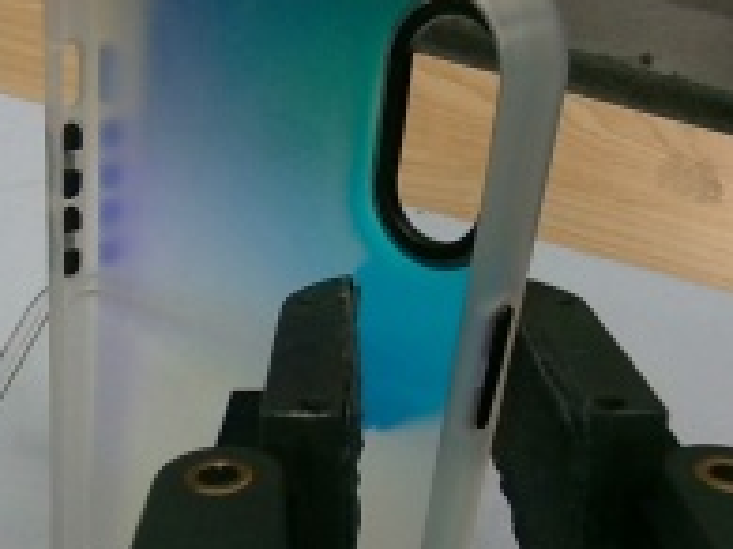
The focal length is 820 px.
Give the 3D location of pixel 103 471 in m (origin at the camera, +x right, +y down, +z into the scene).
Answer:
(-0.043, 0.032, 0.132)

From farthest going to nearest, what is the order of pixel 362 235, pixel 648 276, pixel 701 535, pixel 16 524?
pixel 648 276 > pixel 16 524 > pixel 362 235 > pixel 701 535

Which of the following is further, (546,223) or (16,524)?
(546,223)

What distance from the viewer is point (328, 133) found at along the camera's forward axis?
9.8 centimetres

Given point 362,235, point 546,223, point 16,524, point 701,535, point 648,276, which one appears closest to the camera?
point 701,535

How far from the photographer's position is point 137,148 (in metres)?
0.106

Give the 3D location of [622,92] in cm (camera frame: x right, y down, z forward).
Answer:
(39.9, -28.4, 128.5)

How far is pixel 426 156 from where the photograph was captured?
294 mm

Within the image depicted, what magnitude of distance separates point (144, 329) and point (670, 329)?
0.168 m

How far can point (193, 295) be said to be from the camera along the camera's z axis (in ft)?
0.383

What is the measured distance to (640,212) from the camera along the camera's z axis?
0.291 meters

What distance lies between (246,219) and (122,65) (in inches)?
0.96

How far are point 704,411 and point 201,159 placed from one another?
0.561 ft

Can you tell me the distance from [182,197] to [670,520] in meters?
0.071

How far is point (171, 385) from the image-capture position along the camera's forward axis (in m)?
0.125

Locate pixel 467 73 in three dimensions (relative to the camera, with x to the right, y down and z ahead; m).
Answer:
(0.040, -0.079, 0.322)

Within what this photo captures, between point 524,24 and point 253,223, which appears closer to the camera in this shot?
point 524,24

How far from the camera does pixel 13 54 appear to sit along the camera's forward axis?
30.1cm

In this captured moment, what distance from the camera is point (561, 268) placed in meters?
0.245

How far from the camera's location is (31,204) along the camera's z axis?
0.236 m

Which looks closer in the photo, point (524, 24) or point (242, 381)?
point (524, 24)

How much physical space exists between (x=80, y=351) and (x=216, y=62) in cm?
5.1

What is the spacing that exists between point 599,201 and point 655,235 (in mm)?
23
